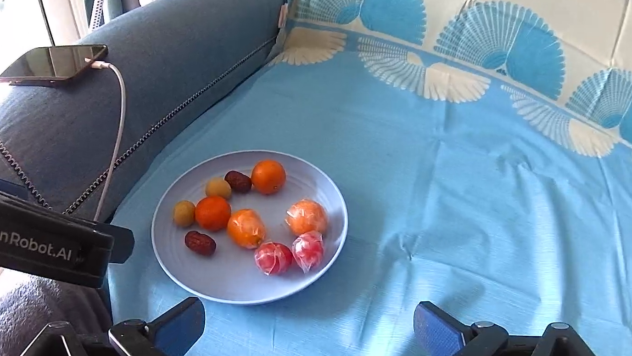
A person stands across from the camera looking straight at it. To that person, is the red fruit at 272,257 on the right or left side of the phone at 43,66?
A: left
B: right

A

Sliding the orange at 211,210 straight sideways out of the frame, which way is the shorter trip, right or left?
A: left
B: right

A

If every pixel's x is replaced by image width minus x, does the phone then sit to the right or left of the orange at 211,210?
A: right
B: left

A

